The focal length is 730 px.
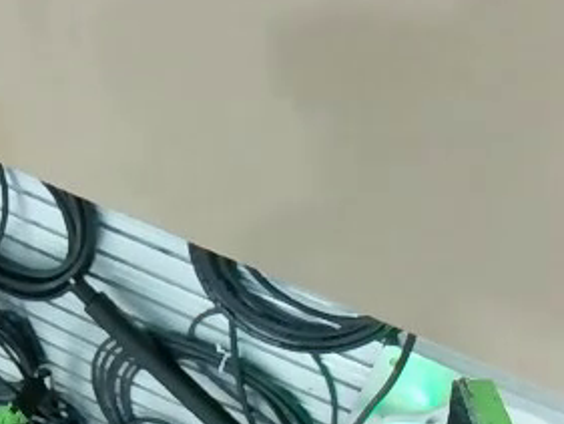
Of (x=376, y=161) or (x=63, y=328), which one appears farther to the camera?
(x=63, y=328)

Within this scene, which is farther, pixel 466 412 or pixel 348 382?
pixel 348 382

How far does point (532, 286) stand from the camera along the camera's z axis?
0.298 meters

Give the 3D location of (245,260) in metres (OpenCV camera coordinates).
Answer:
(-0.018, 0.024, 0.363)

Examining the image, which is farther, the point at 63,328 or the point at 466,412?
the point at 63,328

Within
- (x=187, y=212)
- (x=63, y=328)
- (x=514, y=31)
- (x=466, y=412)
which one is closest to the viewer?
(x=466, y=412)

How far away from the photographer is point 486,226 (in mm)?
294

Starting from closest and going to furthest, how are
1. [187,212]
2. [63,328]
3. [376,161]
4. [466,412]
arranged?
[466,412]
[376,161]
[187,212]
[63,328]

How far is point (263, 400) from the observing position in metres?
0.550

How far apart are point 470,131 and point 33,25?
220mm

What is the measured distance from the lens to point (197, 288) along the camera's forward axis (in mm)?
510

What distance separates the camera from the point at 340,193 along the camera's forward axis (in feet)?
1.046

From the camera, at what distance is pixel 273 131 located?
319 mm

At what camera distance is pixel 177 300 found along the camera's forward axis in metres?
0.526

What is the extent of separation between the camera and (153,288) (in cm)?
52.9

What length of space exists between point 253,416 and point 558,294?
0.319 metres

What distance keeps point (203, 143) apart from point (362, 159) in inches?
3.08

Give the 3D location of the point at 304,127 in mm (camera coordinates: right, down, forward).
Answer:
(10, -36, 311)

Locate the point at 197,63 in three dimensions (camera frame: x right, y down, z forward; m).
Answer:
(-0.037, -0.066, 0.318)

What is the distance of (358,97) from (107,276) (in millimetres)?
312

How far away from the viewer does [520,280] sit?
0.979 ft

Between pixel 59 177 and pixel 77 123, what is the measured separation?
0.043m
